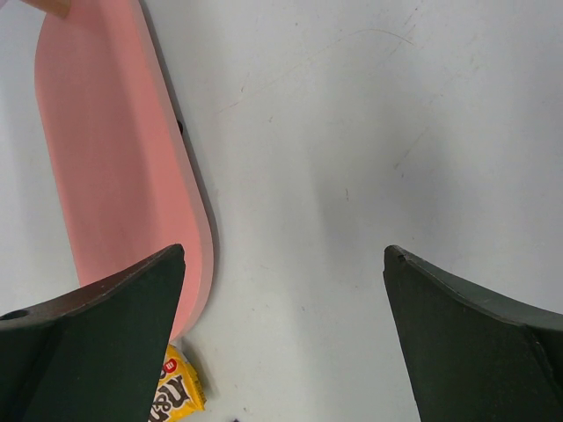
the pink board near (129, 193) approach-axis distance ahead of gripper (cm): 13
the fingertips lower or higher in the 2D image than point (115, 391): higher
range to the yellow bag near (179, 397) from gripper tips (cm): 23
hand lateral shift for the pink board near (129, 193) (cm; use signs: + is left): 14
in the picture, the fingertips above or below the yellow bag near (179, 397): above
